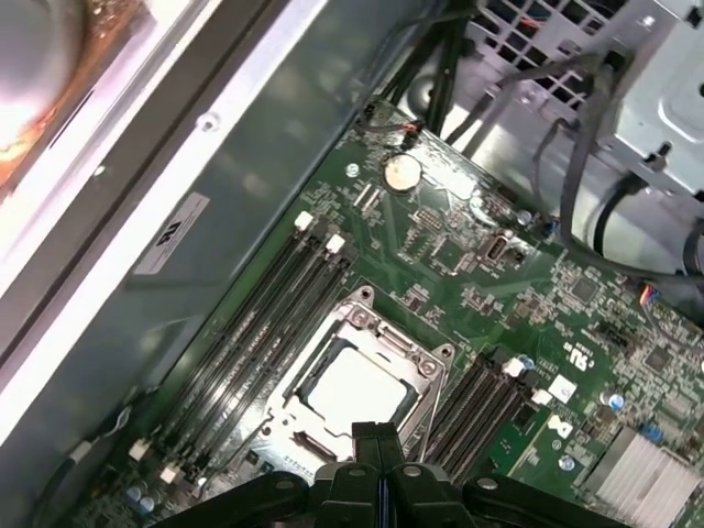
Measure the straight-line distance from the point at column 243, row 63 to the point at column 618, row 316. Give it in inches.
Close to 9.6 in.
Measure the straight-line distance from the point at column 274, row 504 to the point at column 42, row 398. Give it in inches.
Close to 2.3 in.
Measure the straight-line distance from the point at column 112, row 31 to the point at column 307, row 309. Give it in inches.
Close to 7.9 in.
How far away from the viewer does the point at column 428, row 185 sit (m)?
That's 0.246 m.
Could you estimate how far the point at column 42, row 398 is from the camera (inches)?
Around 3.8 in.
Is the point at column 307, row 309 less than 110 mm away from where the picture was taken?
no
